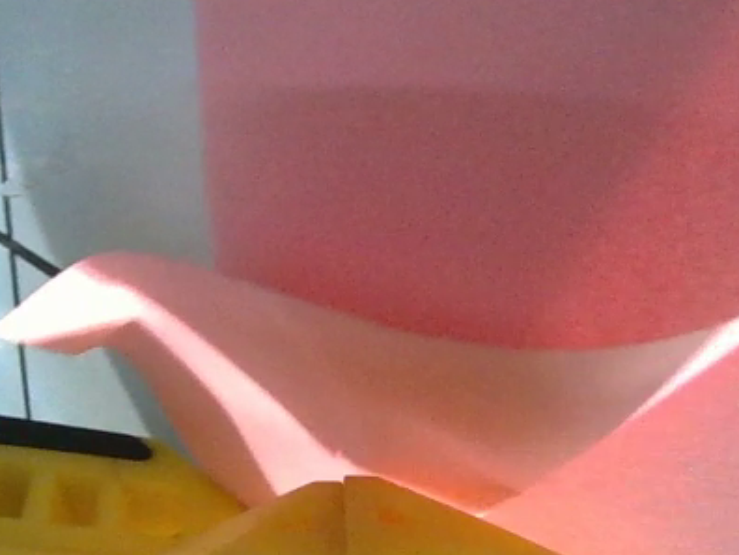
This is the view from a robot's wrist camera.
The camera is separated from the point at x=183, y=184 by 12 cm.
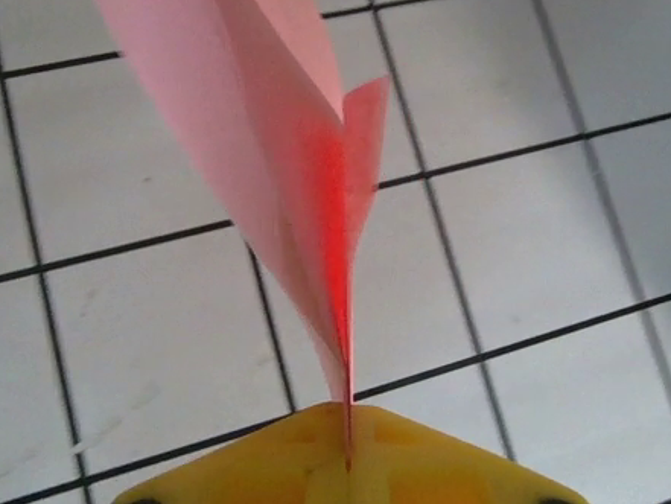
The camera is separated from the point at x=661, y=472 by 33 cm.
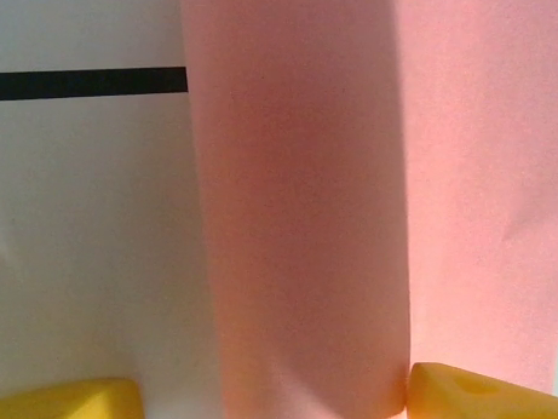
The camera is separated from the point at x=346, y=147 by 8 cm.
